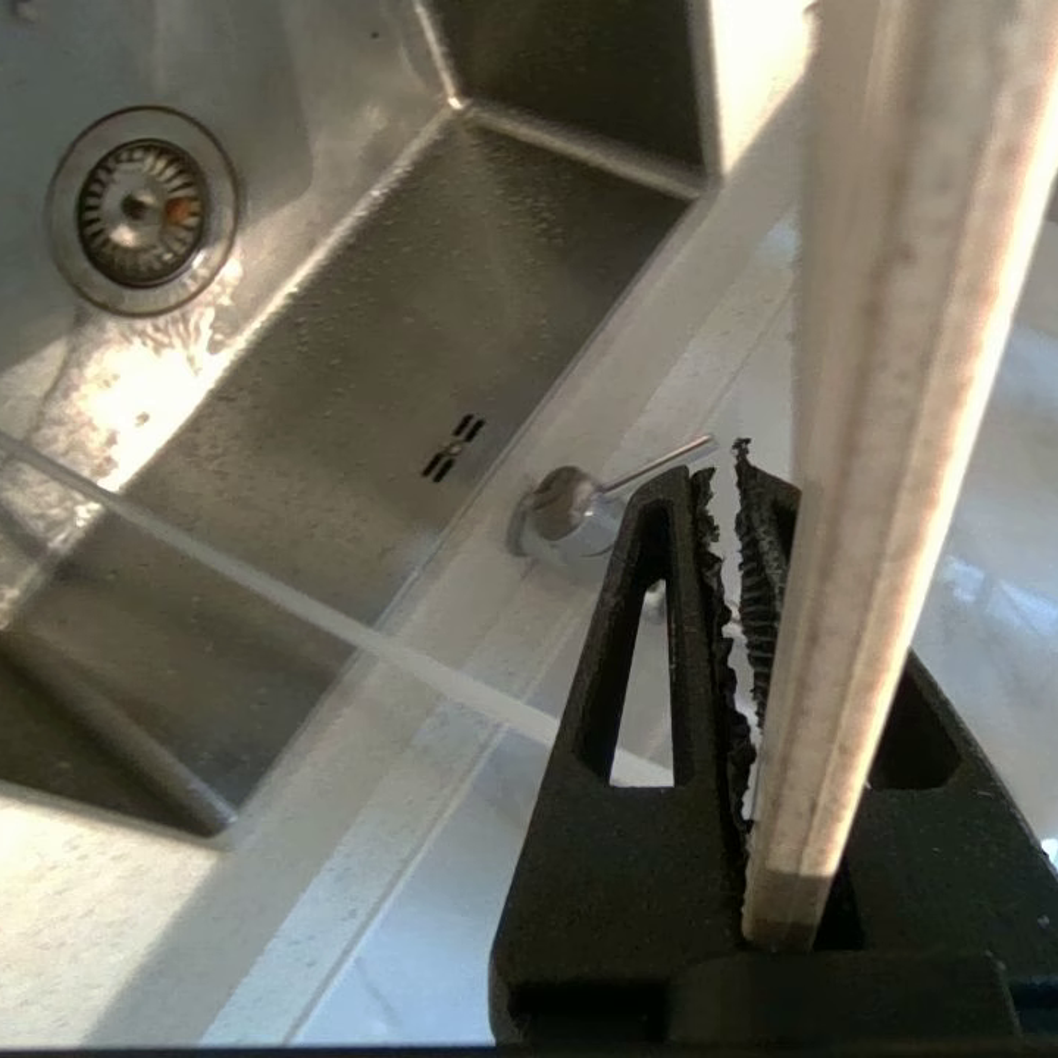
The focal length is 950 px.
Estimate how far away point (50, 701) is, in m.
0.512
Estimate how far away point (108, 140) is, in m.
0.488
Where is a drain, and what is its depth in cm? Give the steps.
Position in the image: (144, 200)
Edge pixels: (141, 108), (141, 313)
Size in pixels = 313 - 108 = 205 px
Real size ≈ 11.2 cm
Depth = focal length · real size / size in pixels = 950 · 11.2 / 205 = 51.9 cm
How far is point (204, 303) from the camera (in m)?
0.581
